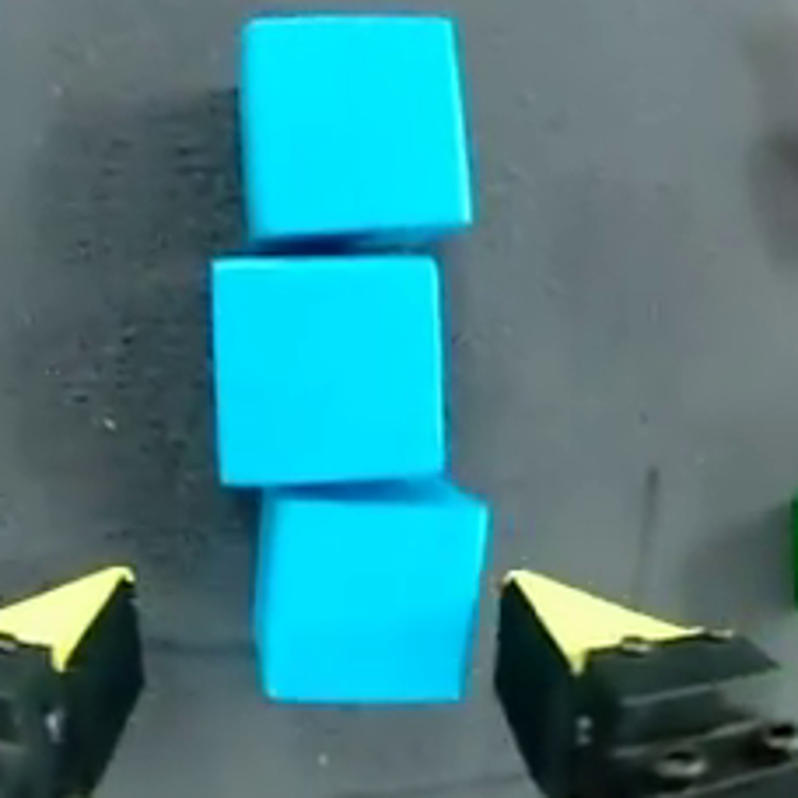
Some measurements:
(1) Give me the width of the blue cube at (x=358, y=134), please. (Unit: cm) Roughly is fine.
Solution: 3
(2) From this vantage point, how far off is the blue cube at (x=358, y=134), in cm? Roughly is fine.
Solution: 10
